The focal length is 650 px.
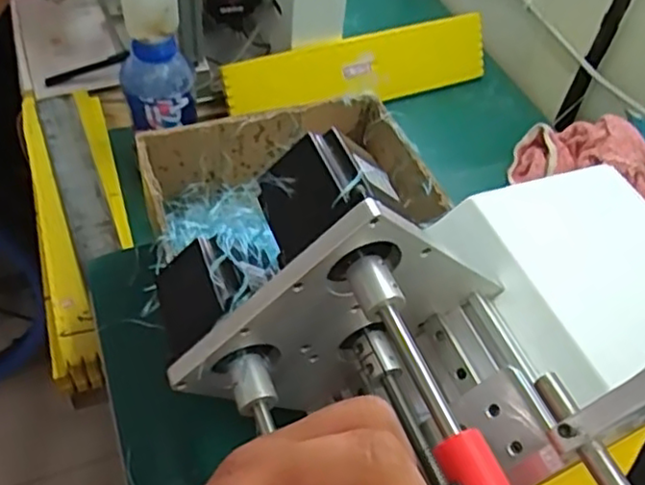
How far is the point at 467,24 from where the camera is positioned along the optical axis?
2.756 feet

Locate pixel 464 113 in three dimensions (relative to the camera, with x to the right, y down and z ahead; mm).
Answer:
(183, -167, 843)

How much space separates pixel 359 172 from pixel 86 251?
1.209 feet

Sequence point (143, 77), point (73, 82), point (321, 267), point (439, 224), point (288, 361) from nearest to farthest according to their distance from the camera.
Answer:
point (321, 267) < point (288, 361) < point (439, 224) < point (143, 77) < point (73, 82)

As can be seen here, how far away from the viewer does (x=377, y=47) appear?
0.797 metres

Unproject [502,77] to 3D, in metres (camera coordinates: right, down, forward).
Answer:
(0.245, -0.225, 0.891)

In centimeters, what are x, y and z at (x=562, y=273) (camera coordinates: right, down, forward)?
(15.8, 2.0, 43.1)

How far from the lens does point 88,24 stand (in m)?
0.890

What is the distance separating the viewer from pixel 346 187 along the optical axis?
11.55 inches

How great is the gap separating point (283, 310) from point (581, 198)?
0.234m

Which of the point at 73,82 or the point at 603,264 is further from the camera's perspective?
the point at 73,82

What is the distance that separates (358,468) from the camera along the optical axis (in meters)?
0.221

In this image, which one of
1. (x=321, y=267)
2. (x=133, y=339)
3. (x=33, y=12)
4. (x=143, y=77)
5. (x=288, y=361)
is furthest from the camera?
(x=33, y=12)

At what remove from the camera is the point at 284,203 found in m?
0.314

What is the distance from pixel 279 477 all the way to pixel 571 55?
705 mm

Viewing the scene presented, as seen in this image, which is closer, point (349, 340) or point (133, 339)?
point (349, 340)

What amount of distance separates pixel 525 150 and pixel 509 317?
0.302 m

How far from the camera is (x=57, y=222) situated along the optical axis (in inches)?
23.58

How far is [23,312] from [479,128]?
0.912 meters

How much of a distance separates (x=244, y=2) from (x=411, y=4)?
37.7cm

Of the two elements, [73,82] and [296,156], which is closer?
[296,156]

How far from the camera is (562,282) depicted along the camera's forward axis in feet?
1.410

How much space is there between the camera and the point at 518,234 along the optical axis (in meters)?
0.424
